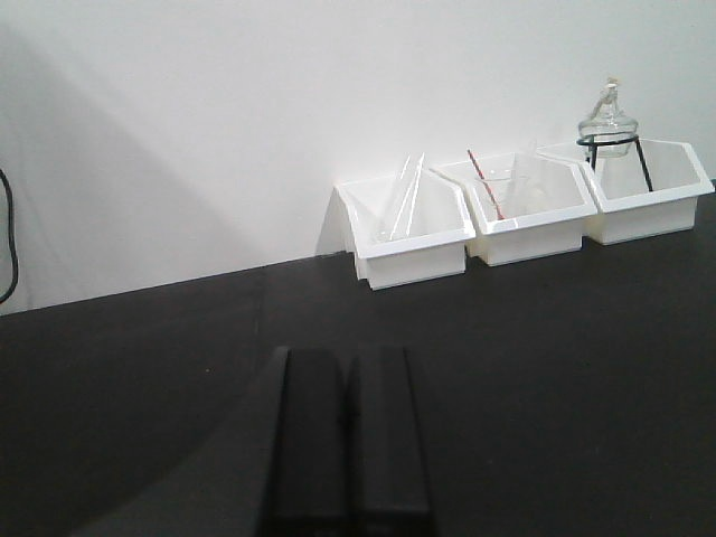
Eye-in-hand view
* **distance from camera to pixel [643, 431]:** 39.3 cm
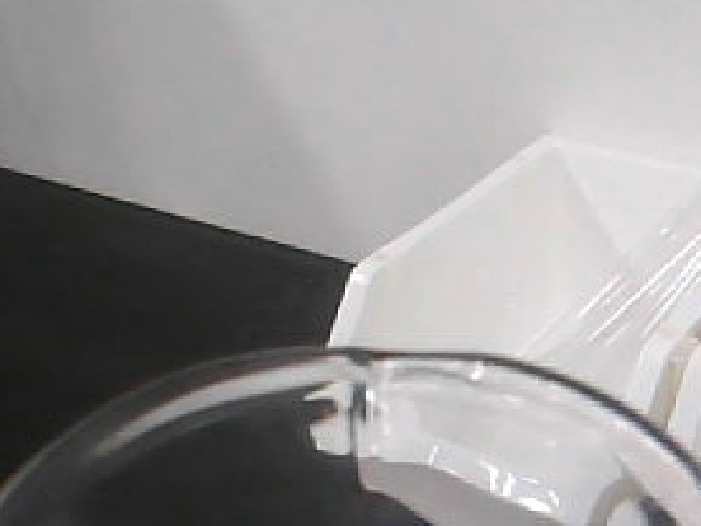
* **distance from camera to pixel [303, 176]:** 84.0 cm
